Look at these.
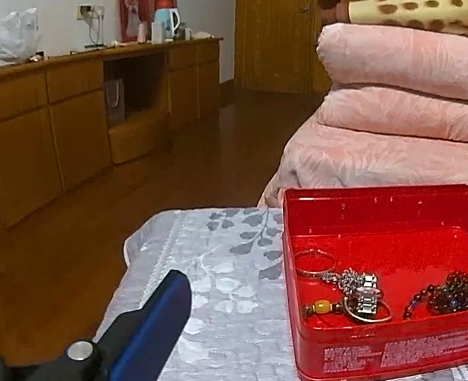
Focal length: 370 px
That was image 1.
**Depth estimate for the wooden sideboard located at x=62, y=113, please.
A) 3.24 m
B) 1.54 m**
B

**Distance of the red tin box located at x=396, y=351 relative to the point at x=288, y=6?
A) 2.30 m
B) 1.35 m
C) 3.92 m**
C

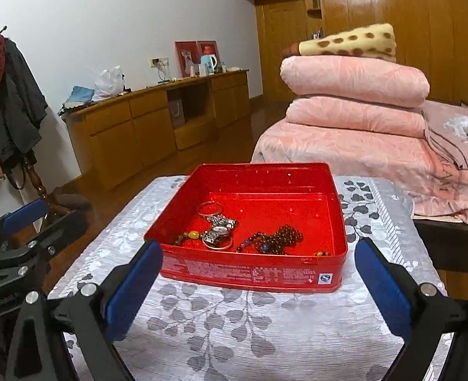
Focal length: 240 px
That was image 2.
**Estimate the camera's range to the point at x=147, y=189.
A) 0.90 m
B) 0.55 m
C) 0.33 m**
B

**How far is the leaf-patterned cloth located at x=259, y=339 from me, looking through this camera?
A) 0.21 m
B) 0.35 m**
A

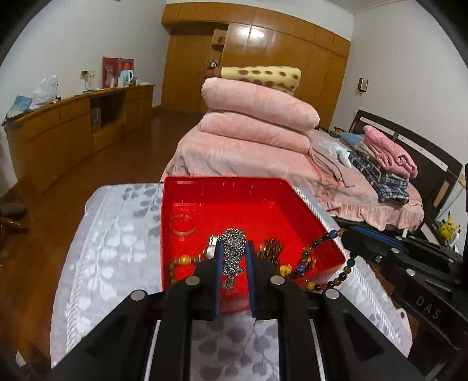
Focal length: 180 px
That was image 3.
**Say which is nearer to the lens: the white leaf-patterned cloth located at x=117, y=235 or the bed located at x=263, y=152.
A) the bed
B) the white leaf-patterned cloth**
B

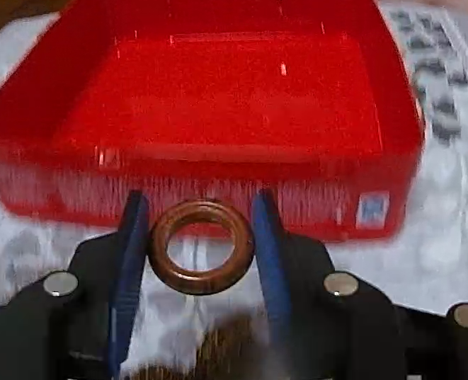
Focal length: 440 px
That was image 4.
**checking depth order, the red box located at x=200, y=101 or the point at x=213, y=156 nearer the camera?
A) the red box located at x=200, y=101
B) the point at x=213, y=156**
B

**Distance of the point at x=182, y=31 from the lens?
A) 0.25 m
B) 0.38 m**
B

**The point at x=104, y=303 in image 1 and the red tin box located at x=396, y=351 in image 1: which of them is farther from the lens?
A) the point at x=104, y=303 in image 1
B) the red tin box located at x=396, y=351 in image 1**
A

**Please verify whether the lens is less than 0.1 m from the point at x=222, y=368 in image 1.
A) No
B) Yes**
A

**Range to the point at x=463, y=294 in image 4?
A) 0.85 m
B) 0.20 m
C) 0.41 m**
B

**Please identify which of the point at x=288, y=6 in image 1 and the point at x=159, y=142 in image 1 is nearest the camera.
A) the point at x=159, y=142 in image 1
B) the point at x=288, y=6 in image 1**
A

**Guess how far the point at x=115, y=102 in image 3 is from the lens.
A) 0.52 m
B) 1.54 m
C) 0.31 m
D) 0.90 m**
B

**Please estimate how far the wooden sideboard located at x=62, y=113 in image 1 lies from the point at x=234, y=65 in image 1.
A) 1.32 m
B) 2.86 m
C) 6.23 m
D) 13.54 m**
B

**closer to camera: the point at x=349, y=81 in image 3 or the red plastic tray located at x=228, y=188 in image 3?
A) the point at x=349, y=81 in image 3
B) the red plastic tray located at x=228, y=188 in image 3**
B

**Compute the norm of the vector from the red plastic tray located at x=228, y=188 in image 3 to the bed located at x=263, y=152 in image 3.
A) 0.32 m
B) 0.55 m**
B

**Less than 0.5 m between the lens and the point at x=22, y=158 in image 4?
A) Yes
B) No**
A

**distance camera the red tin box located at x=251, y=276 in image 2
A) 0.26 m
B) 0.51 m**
A

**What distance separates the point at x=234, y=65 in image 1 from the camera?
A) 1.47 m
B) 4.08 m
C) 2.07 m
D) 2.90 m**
B

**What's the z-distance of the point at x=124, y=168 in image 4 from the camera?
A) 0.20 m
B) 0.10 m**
A

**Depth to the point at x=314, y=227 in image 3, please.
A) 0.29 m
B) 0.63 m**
A

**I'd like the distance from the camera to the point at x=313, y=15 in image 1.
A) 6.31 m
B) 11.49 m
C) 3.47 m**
C

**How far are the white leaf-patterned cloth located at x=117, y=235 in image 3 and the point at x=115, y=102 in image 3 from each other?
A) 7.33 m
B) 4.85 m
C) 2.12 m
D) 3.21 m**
C

